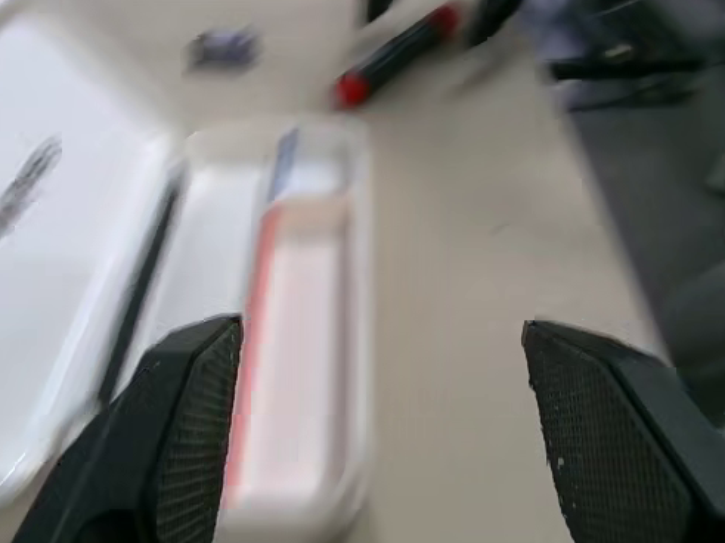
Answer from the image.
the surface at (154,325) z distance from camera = 22.1 centimetres
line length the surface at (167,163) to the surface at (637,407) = 25.3 centimetres
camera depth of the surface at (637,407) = 6.8 centimetres
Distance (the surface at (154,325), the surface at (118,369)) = 2.5 centimetres
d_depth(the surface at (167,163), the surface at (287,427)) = 9.4 centimetres
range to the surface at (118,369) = 20.1 centimetres
